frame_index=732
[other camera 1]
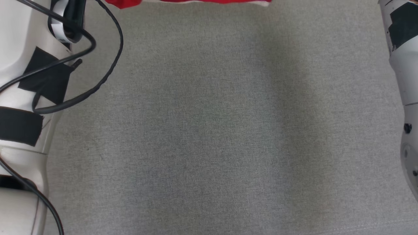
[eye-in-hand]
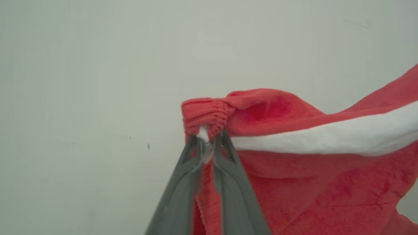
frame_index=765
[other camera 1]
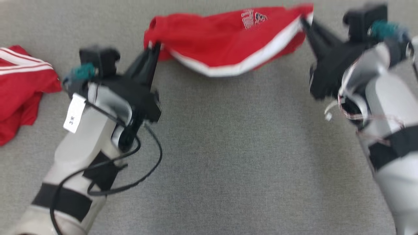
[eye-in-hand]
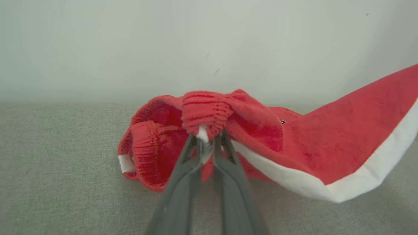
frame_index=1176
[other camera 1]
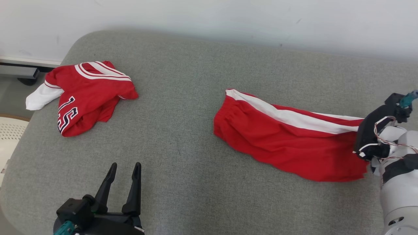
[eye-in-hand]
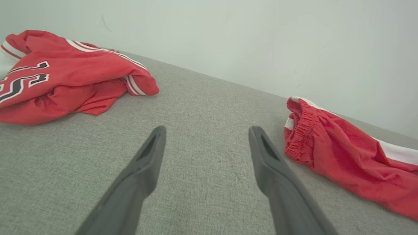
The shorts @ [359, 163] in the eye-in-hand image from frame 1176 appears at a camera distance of 236 mm.
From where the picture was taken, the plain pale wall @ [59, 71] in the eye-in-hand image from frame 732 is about 254 mm away.
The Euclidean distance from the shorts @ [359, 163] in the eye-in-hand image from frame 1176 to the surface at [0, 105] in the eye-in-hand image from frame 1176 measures 375 mm.
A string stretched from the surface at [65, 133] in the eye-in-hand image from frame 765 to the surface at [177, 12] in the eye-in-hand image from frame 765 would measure 245 mm.
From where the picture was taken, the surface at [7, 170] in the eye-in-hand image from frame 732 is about 255 mm away.
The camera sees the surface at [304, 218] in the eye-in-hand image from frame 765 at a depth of 219 mm.
